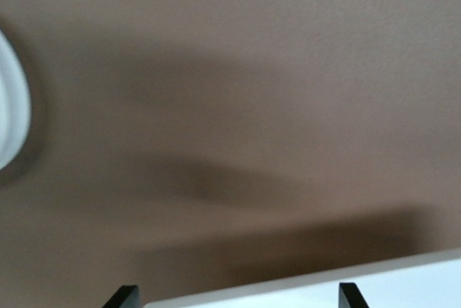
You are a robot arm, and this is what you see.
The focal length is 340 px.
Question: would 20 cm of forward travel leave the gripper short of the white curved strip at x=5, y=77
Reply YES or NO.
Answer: NO

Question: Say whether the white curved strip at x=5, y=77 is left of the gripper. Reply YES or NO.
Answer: YES

